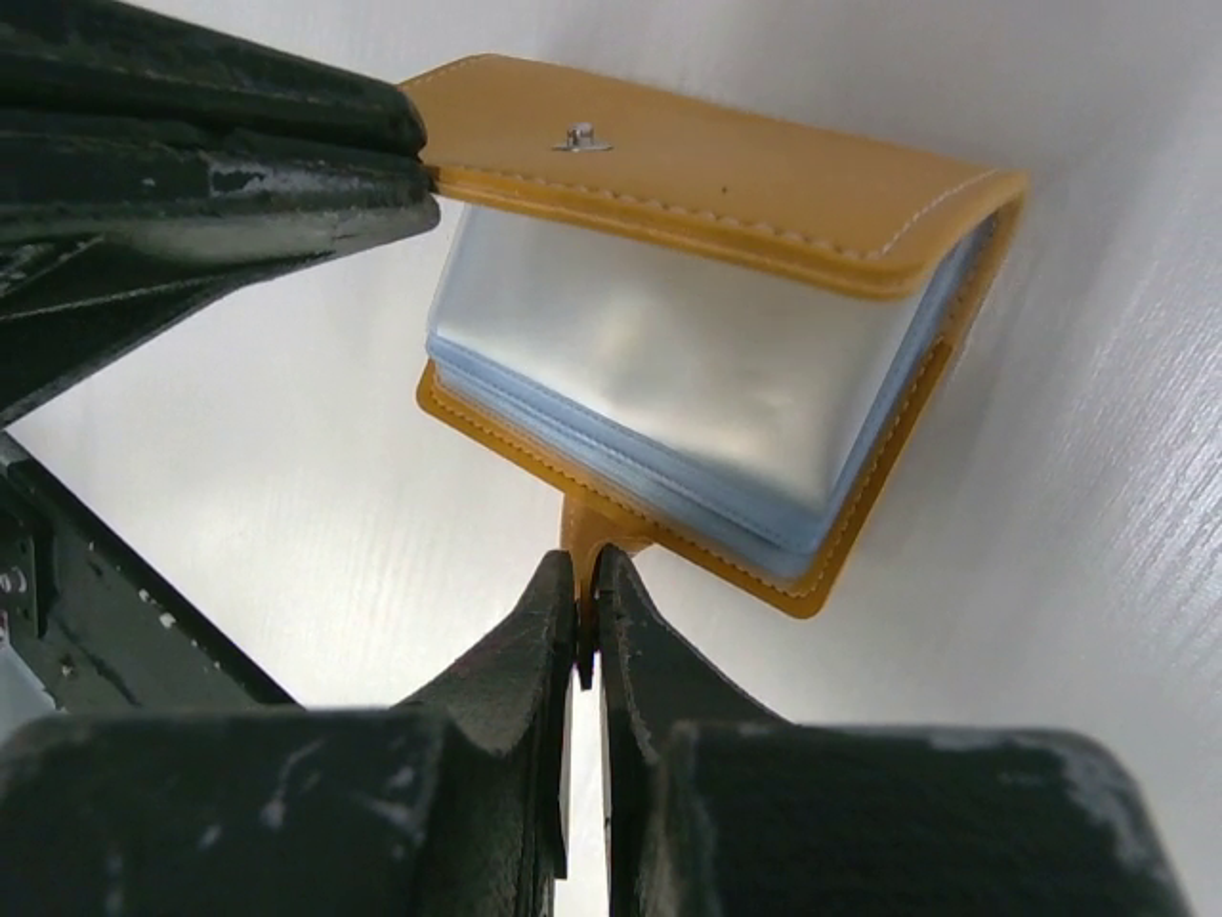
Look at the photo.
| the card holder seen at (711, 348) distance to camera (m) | 0.118 |
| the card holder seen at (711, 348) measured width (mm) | 90 |
